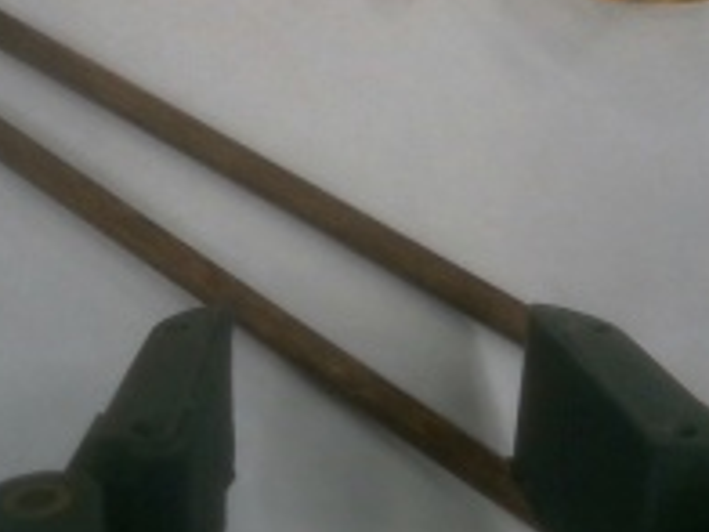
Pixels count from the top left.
Q1. I need to know which of pixel <265, 45> and pixel <121, 399> is farther from the camera.
A1. pixel <265, 45>

Q2. What's the distance from my viewpoint to pixel <493, 428>? Measure in centimetres. Just the number.
A2. 12.4

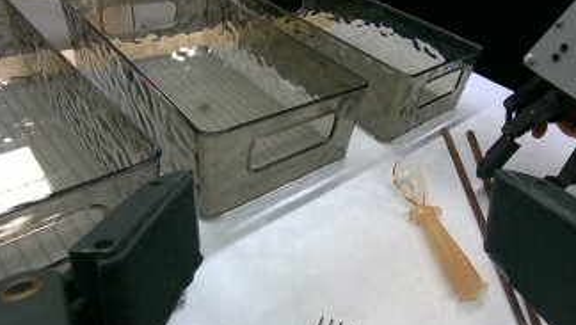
Q3. I need to know which of pixel <299, 144> and pixel <457, 306> is farther from the camera.
A3. pixel <299, 144>

Q4. What's the distance from my viewpoint to pixel <233, 118>? Measure in centimetres. Just the number.
A4. 37.7

